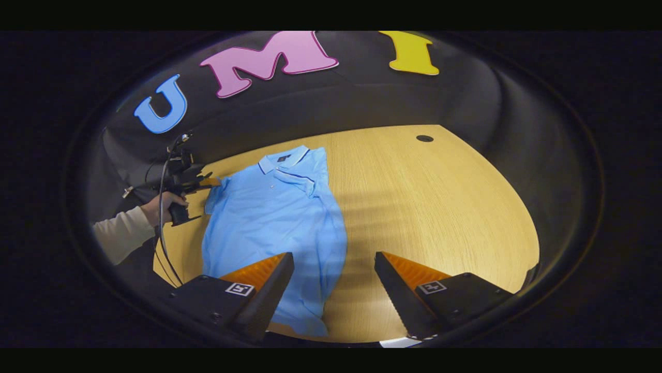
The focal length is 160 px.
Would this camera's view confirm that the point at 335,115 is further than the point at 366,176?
Yes

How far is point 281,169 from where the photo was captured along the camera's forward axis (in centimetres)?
42.9

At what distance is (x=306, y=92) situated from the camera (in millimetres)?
378

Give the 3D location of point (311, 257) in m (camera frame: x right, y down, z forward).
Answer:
(-0.032, 0.108, 0.239)

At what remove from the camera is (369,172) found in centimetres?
35.2

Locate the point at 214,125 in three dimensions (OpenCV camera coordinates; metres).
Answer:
(-0.497, -0.353, 0.427)

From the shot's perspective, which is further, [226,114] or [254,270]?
[226,114]

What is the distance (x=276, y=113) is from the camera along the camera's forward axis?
0.450m

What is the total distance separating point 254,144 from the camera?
58.5 cm

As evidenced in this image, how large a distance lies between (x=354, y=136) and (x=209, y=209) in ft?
1.848

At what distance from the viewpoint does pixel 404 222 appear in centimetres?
24.8

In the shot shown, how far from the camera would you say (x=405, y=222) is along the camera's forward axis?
24.7 centimetres

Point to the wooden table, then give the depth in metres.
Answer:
(439,207), 0.244 metres

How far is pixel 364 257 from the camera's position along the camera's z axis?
0.223 meters

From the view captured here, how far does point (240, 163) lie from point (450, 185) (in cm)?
71.1

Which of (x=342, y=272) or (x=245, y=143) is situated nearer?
(x=342, y=272)

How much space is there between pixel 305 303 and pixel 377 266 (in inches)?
5.62

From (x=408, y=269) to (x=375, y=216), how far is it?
0.574ft
